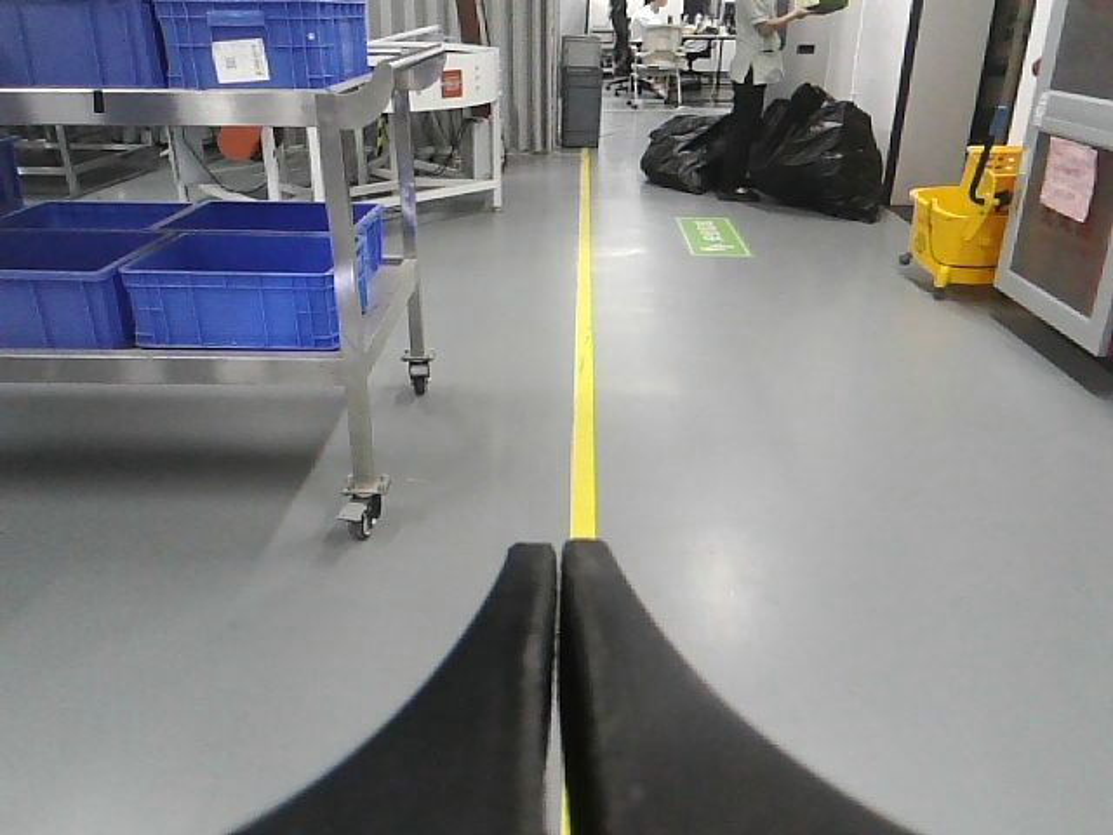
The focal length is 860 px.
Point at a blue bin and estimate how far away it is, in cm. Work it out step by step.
Pixel: (244, 286)
Edges: (127, 291), (333, 291)
Size in the image = 333 - 127 = 206 px
Physical size ≈ 40.9 cm
Distance = focal length * physical size / size in the image = 860 * 40.9 / 206 = 170.7 cm
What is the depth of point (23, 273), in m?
1.68
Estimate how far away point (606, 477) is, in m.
2.06
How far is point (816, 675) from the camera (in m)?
1.45
